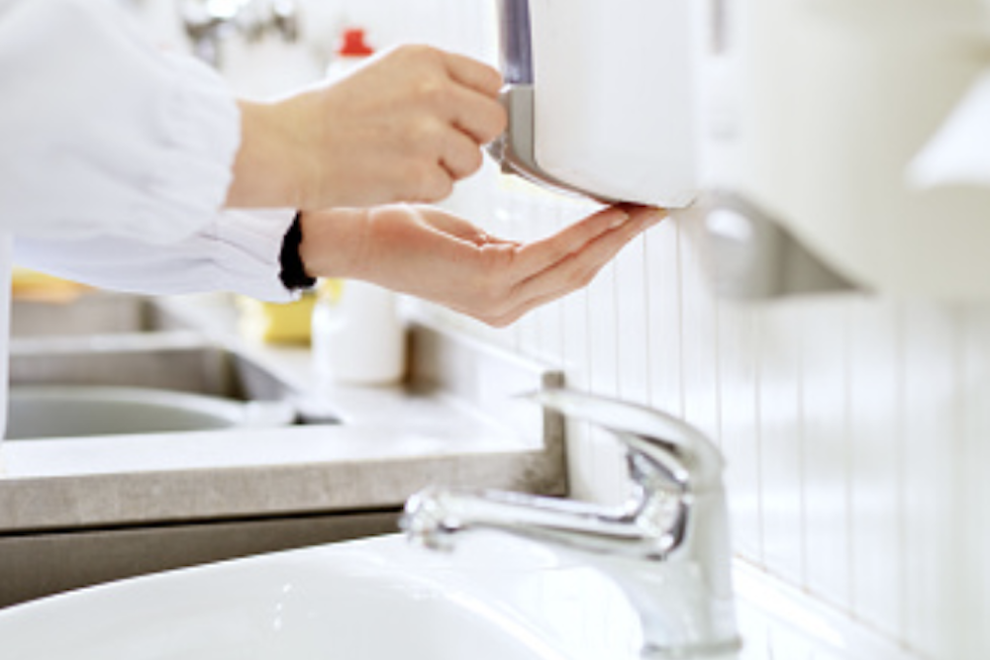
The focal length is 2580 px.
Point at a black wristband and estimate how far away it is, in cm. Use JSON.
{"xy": [293, 260], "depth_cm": 145.7}
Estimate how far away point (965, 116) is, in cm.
108.4
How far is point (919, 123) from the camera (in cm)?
108.6
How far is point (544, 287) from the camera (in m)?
1.418
